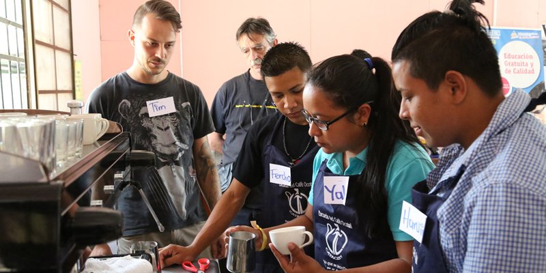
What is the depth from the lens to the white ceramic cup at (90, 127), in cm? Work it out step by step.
Opposite edges: (69, 118), (105, 119)
Actual size across the view ≈ 9.9 cm
Size in pixels = √((105 - 69)² + (119 - 118)²) = 36 px
Focal length ≈ 470 px
Distance = focal length × actual size / size in pixels = 470 × 9.9 / 36 = 129.2 cm
